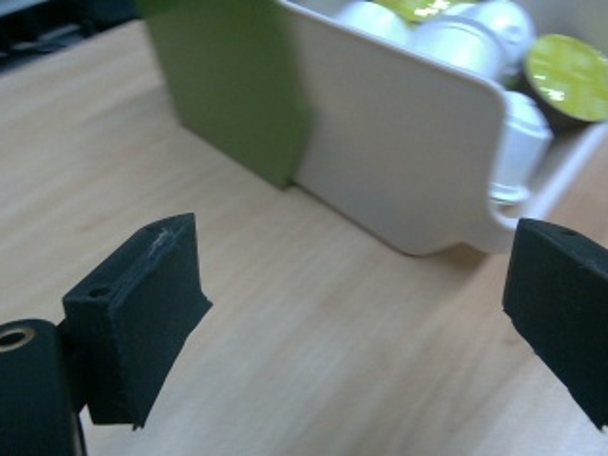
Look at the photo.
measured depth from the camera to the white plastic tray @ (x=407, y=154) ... 17.4 cm
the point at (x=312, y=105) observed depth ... 19.9 cm
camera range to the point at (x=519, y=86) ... 20.8 cm
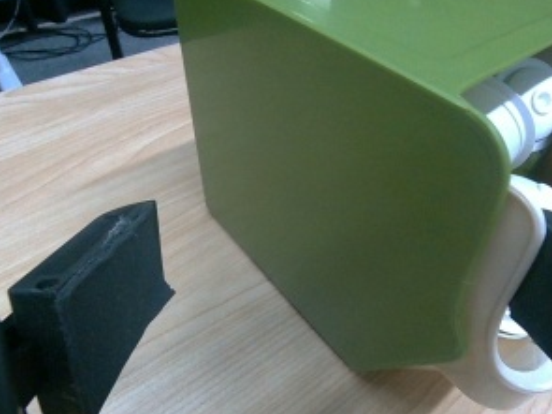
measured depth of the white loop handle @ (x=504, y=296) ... 8.3 cm
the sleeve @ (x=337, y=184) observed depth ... 11.9 cm
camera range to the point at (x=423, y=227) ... 9.7 cm
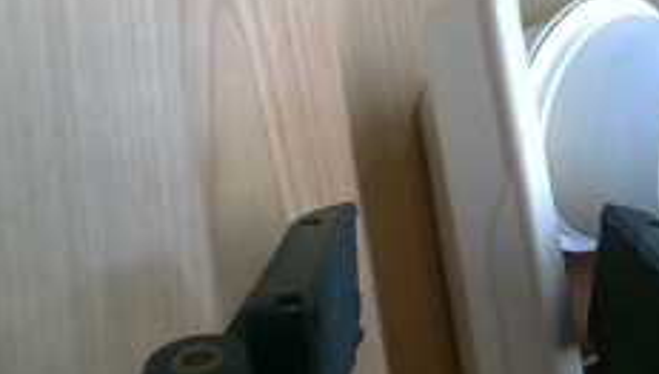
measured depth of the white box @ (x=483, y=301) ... 10.8 cm
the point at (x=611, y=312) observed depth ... 8.0 cm
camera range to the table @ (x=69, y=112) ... 11.3 cm
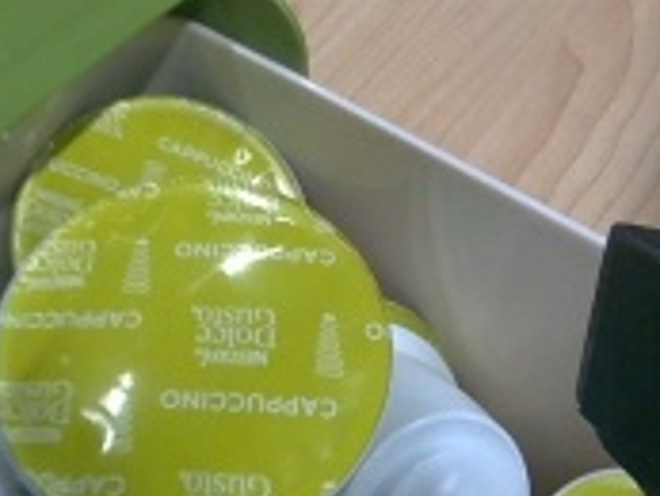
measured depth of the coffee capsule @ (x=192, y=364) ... 10.5 cm
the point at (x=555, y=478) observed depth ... 16.3 cm
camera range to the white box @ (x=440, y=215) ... 14.5 cm
